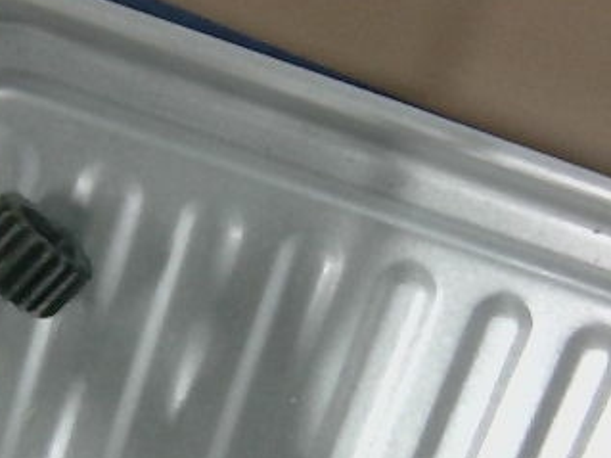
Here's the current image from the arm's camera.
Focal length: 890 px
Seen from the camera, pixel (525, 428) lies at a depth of 7.2 inches.
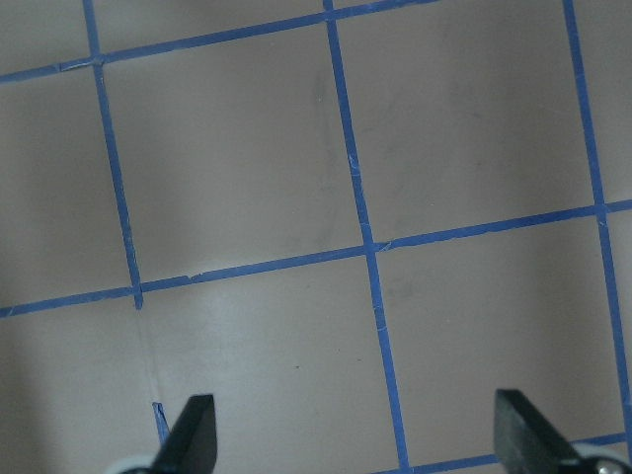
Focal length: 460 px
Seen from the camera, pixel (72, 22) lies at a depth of 18.4 inches.
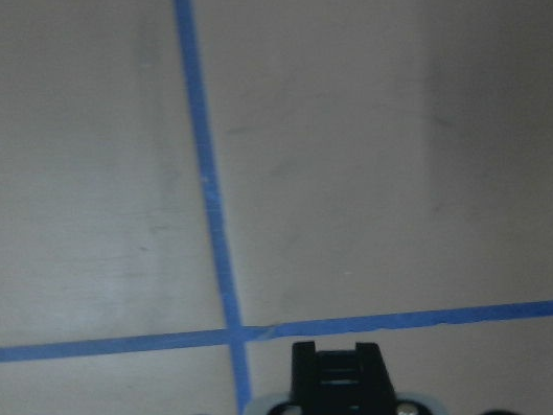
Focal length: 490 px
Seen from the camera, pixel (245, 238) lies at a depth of 11.0 inches.
